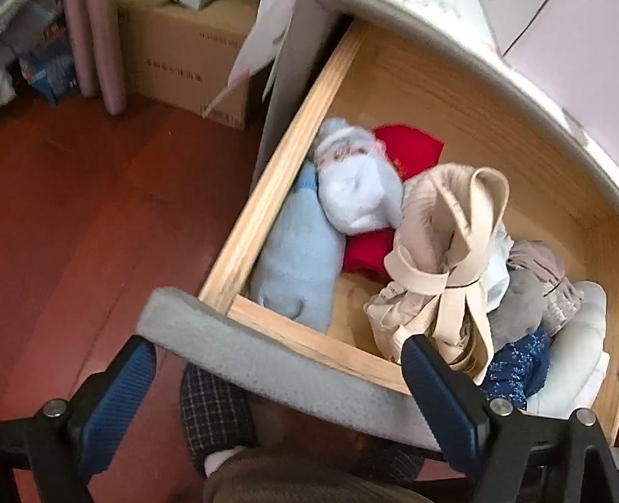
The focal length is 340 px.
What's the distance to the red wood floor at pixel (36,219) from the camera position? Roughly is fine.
18 inches

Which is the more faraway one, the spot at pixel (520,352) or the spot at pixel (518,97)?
the spot at pixel (520,352)

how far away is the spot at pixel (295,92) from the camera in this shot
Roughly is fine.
9 inches

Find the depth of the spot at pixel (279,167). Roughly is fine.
7 inches

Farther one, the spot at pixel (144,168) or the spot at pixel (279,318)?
the spot at pixel (144,168)

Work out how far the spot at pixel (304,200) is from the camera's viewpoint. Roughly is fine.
7 inches

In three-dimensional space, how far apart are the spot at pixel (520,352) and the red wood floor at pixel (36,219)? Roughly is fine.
28 inches

